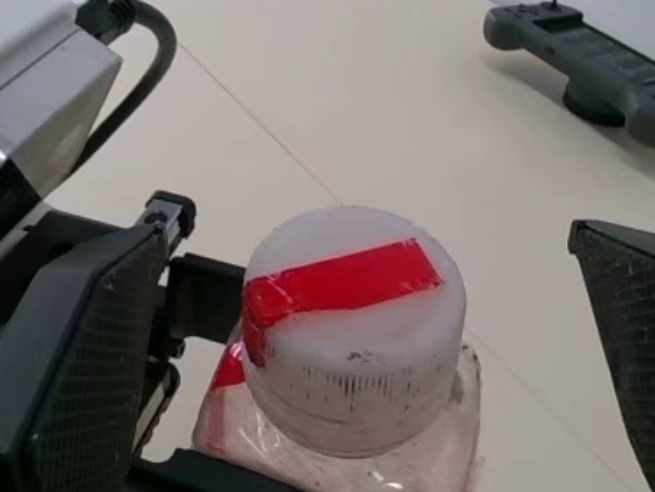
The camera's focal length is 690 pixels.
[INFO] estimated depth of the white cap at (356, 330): 4 inches
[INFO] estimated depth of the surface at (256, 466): 5 inches
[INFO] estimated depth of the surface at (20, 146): 4 inches
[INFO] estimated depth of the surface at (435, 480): 5 inches
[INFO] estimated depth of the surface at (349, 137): 20 inches
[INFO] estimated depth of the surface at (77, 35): 5 inches
